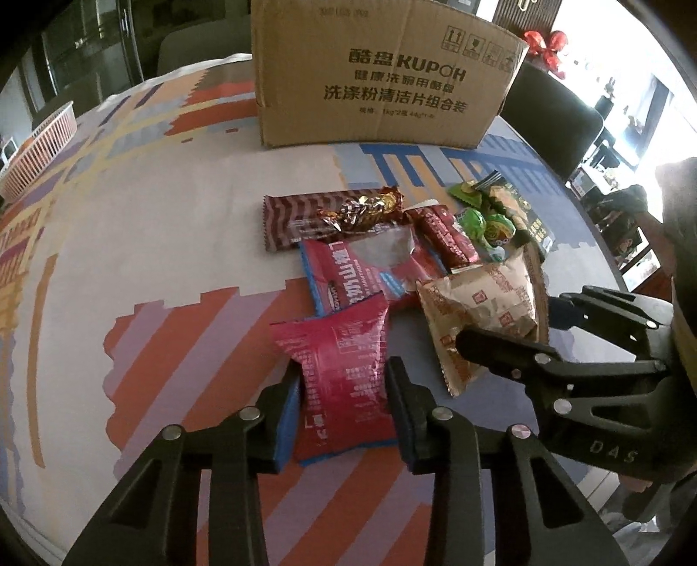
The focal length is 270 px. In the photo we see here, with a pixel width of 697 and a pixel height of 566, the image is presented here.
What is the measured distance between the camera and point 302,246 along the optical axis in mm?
151

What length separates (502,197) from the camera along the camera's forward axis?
0.179 m

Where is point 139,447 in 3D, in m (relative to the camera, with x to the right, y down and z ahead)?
(-0.114, 0.084, 0.097)

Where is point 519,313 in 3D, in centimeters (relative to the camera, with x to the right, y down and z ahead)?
(8.8, 0.9, 11.4)

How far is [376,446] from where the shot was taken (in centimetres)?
11.4

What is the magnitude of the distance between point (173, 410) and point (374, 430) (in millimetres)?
104

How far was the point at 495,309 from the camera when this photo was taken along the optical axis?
0.117 metres

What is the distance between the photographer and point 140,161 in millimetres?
192

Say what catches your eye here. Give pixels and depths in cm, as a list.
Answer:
- brown chocolate bar (314, 217): 16.0 cm
- red-blue packet (361, 270): 13.9 cm
- pink-red snack packet (343, 374): 10.3 cm
- cardboard box (384, 78): 15.5 cm

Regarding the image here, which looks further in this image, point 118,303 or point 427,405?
point 118,303

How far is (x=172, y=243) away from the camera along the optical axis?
6.05 inches

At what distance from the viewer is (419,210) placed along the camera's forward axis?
162mm

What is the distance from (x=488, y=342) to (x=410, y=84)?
200 mm

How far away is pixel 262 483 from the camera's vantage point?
102mm

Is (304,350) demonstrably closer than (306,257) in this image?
Yes

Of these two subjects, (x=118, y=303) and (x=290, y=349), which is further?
(x=118, y=303)

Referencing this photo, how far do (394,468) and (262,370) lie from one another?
8.3cm

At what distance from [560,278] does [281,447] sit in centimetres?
24.4
